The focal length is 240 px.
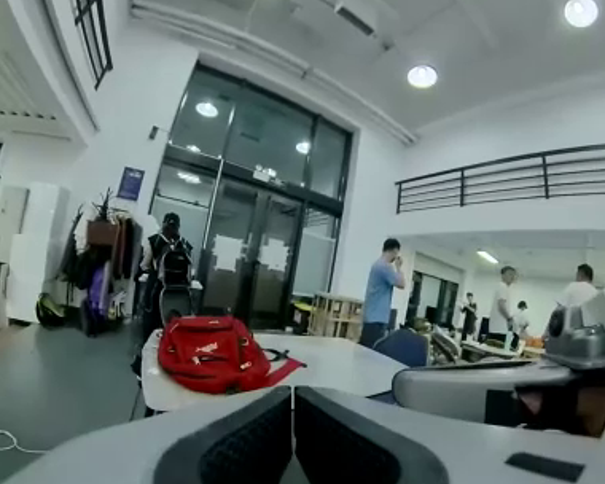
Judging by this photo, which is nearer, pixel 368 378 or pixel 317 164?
pixel 368 378

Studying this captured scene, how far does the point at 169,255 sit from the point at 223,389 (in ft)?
5.76

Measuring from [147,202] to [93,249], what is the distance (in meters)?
1.00

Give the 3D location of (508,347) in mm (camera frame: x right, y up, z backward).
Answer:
(2332, -1109, -2070)

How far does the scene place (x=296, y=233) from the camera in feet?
14.69

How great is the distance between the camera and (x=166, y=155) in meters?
3.29

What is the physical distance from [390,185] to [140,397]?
226.52 inches

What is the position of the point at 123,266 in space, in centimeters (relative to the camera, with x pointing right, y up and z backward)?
(-217.1, -25.3, -248.1)

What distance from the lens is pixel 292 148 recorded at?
460.9 cm

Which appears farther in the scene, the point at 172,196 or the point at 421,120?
the point at 421,120

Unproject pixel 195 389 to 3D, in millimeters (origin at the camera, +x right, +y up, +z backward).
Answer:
(-281, -382, -522)

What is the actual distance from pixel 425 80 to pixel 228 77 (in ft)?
11.67

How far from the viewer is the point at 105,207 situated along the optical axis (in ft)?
7.62

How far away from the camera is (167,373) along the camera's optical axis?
0.57 metres

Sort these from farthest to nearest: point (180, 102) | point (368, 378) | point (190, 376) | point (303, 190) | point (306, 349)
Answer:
1. point (303, 190)
2. point (180, 102)
3. point (306, 349)
4. point (368, 378)
5. point (190, 376)

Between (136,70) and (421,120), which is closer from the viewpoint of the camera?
(136,70)

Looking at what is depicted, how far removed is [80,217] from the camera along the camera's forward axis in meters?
2.15

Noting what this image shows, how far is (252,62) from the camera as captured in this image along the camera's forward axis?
379.6 cm

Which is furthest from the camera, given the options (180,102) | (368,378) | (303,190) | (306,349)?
(303,190)

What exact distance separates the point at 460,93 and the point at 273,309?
559.3 centimetres

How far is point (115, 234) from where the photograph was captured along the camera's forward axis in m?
2.33

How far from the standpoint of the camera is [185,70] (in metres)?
3.25

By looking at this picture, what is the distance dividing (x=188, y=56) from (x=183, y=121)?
1130 millimetres
